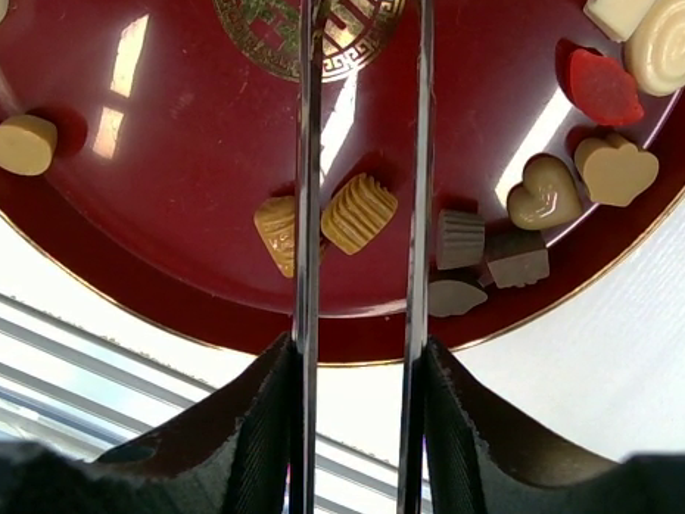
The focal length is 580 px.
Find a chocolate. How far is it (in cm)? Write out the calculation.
Position in the image: (516, 254)
Endpoints: (489, 264), (546, 253)
Apparent size = √((546 - 489)² + (264 - 253)²) = 58 px
Actual size ≈ 2.2 cm
Distance from the camera = focal length · actual size / apparent size = 580 · 2.2 / 58 = 22.0 cm
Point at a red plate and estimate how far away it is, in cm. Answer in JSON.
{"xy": [158, 61], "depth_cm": 21.7}
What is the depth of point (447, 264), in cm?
23.0
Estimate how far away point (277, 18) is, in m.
0.206
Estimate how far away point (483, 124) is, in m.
0.217
